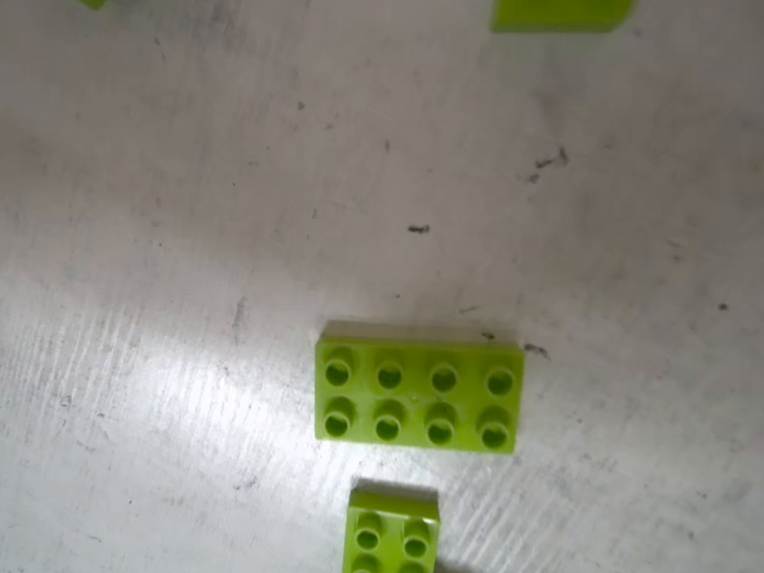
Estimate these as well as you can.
Width across the lime-green lego seen at (433, 395), please. (in cm) -> 3.2
What is the maximum extent of the lime-green lego seen at (433, 395), in cm? -> 6.4
Looking at this photo, what's the depth of the lime-green lego seen at (433, 395), in cm? -> 14.5
